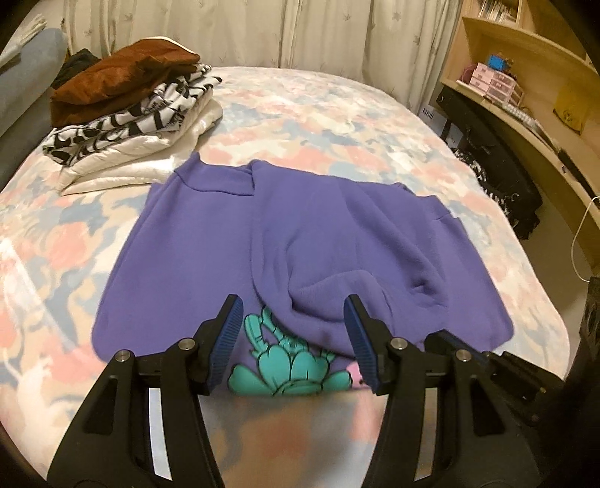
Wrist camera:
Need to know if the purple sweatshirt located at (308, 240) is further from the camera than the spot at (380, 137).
No
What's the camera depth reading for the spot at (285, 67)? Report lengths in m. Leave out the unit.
1.13
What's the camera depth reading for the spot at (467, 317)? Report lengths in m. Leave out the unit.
0.25
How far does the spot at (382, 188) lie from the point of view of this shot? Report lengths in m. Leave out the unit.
0.35
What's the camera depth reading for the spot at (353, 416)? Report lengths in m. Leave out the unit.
0.17
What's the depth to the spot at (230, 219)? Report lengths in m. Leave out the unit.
0.28
